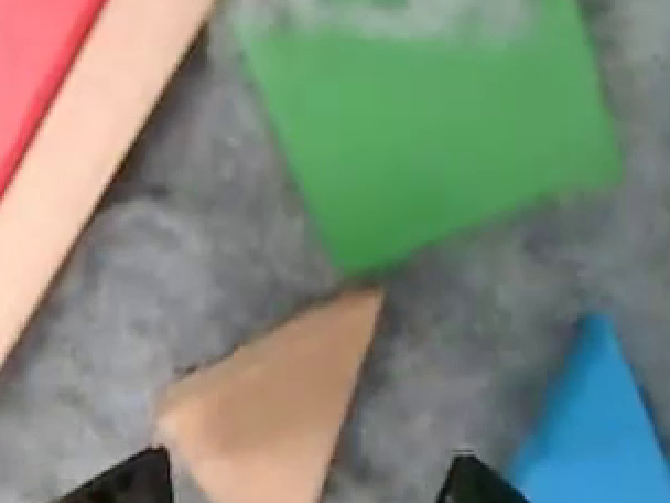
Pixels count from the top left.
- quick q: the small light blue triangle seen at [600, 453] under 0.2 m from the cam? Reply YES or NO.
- YES
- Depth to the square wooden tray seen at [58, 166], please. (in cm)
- About 11.5 cm
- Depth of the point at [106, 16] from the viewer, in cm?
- About 10.9 cm
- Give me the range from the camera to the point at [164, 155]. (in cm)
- About 12.5 cm
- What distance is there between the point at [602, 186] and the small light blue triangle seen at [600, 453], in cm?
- About 3.5 cm
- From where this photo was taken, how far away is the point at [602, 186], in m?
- About 0.131 m
